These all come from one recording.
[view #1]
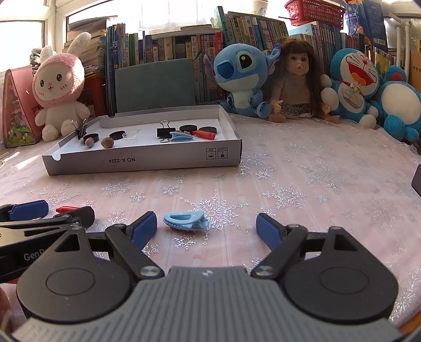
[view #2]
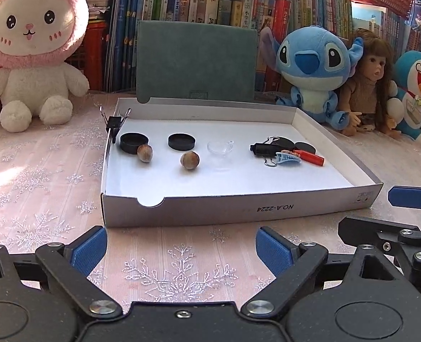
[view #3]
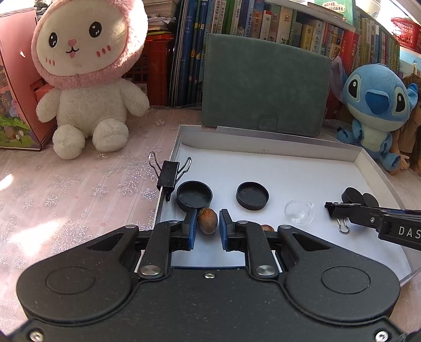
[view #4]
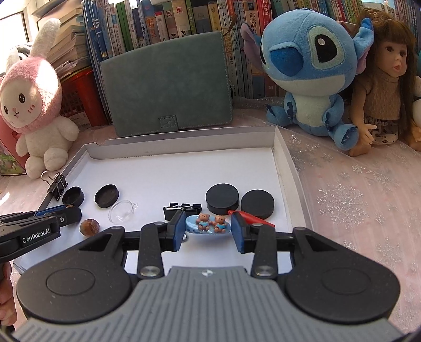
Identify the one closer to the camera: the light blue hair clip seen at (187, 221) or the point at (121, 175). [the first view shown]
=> light blue hair clip seen at (187, 221)
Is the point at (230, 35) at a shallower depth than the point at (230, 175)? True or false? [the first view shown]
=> false
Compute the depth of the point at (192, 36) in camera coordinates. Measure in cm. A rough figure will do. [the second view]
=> 41
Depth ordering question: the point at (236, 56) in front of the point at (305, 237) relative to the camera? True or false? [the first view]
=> false
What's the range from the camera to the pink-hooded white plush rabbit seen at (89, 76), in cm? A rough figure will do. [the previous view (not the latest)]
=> 19
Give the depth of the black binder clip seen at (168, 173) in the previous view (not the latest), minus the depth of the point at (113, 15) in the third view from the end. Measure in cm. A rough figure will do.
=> -23
